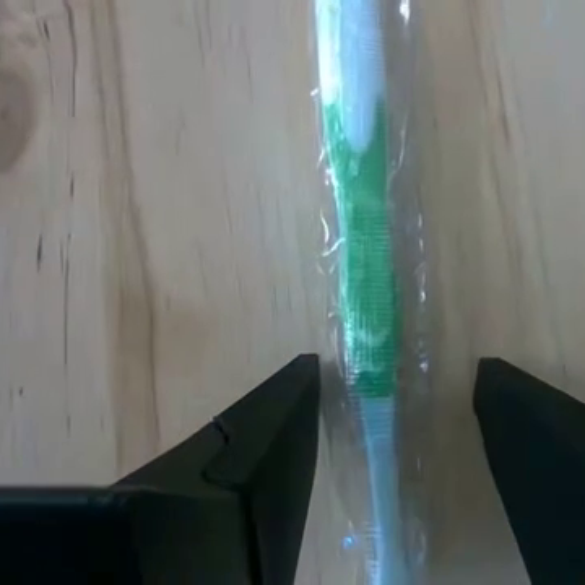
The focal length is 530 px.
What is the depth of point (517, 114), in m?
0.113
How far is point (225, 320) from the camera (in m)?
0.111
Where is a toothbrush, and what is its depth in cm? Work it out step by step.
Location: (338, 73)
Edge pixels: (338, 293), (395, 290)
Size in the image = √((395 − 338)² + (293 − 290)²) = 57 px
True size ≈ 1.2 cm
Depth = focal length × true size / size in the image = 530 × 1.2 / 57 = 11.2 cm
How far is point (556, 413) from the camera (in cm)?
7.8
